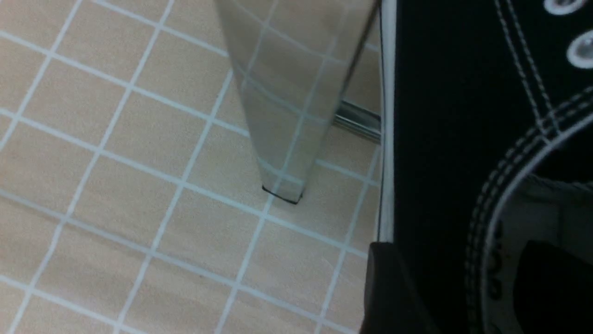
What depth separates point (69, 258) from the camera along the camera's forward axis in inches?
8.53

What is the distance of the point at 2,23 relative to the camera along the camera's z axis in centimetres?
23.6

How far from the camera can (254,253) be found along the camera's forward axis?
225mm

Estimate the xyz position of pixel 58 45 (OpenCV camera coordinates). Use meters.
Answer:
(-0.136, -0.071, 0.237)

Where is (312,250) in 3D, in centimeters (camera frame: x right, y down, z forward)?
(0.7, 4.3, 22.8)

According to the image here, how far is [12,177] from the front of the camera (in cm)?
22.2

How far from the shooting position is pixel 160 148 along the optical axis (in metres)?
0.231

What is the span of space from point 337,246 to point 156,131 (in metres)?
0.118

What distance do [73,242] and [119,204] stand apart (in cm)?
3.0

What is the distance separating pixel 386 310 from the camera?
0.085 m

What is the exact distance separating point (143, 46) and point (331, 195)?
0.137 metres

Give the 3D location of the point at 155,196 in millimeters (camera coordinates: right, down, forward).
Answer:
(-77, 13, 226)

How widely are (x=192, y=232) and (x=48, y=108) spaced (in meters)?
0.104

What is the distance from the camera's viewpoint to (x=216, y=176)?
0.757 feet

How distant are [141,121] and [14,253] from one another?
0.306 feet

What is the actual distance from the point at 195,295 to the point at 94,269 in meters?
0.053

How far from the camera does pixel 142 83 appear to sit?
23.7 centimetres

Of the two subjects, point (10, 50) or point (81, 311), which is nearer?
point (81, 311)

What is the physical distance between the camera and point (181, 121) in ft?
0.771
